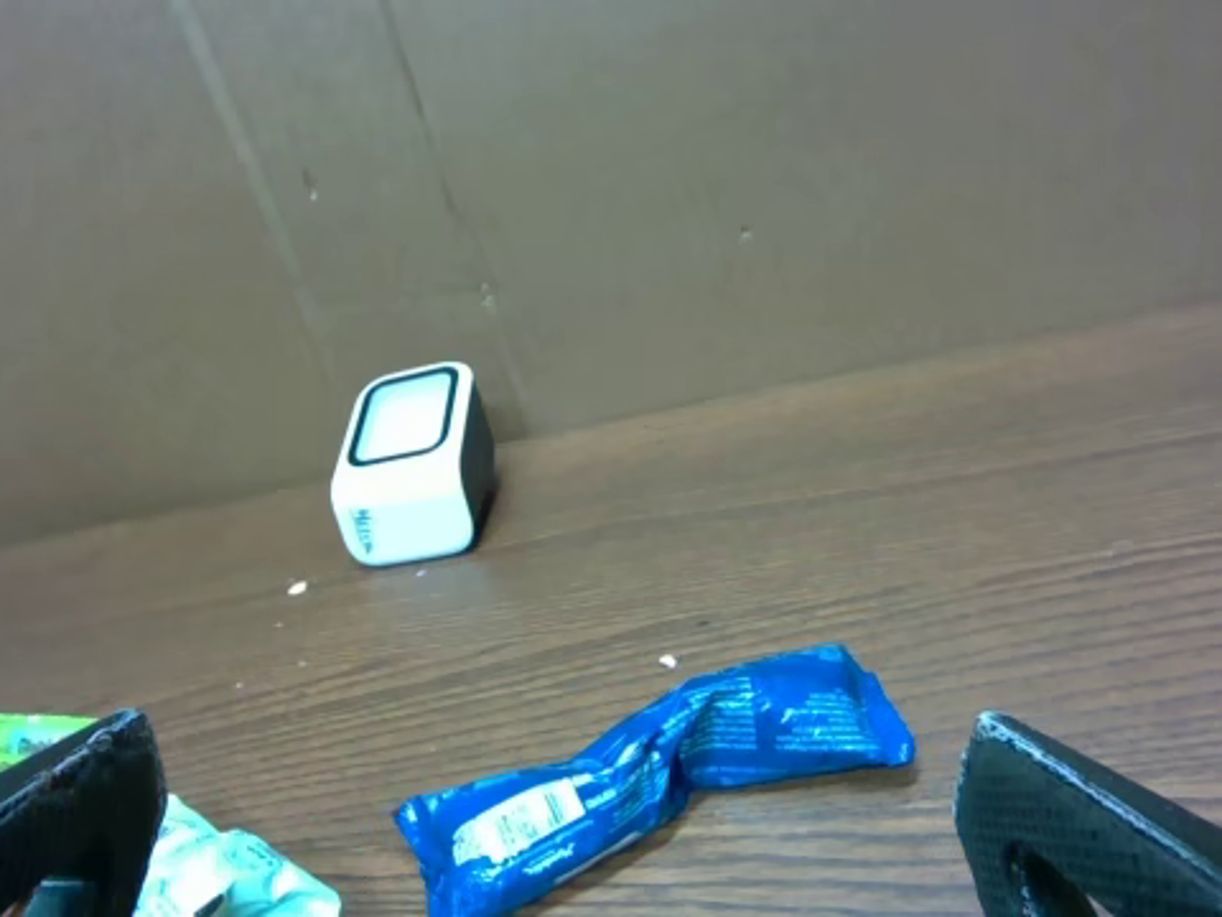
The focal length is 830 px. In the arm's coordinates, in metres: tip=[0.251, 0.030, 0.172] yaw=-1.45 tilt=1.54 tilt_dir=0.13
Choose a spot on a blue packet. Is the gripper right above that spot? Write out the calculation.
Blue packet: pixel (785, 717)
Spot straight below the gripper: below the picture
Gap right in the picture ≈ 0.039 m
Gap up in the picture ≈ 0.156 m
Picture right, in the arm's axes = (cos(yaw), sin(yaw)) = (cos(-1.45), sin(-1.45)) = (0.121, -0.993)
Picture up, in the arm's axes = (-sin(yaw), cos(yaw)) = (0.993, 0.121)
Move = gap right × picture right + gap up × picture up = 0.039 × (0.121, -0.993) + 0.156 × (0.993, 0.121) = (0.160, -0.020) m
Goal = tip + move = (0.251, 0.030) + (0.160, -0.020) = (0.411, 0.010) m
Distance to move = √(0.160² + (-0.020)²) = 0.161 m
Lined up (within 0.02 m)? 0.161 ≥ 0.02, so no
